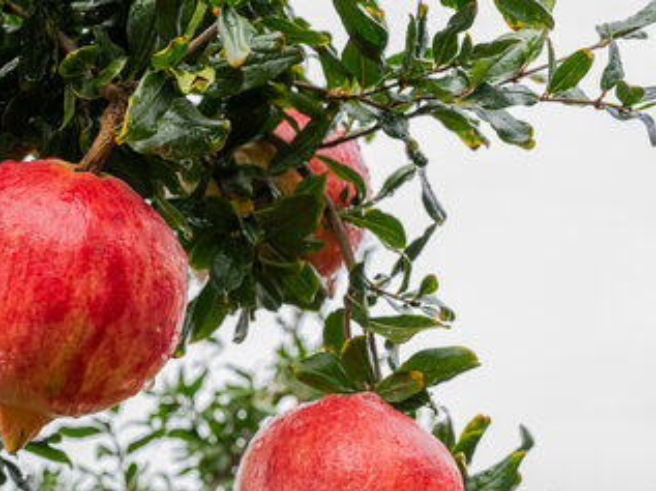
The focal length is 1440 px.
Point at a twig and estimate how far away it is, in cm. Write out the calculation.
Location: (350, 291)
Endpoints: (330, 199), (377, 382)
Apparent size = sqrt((377 - 330)^2 + (382 - 199)^2) = 189 px
Actual size ≈ 7.6 cm
Depth = focal length * actual size / apparent size = 1440 * 7.6 / 189 = 57.9 cm
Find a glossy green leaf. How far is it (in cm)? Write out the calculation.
Location: (170, 123)
Endpoints: (131, 104), (222, 146)
Apparent size = sqrt((222 - 131)^2 + (146 - 104)^2) = 100 px
Actual size ≈ 3.3 cm
Depth = focal length * actual size / apparent size = 1440 * 3.3 / 100 = 47.5 cm
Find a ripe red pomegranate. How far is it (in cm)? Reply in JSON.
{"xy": [48, 293], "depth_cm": 46.8}
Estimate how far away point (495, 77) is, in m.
0.550
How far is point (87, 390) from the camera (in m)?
0.484
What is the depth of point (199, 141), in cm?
48.3
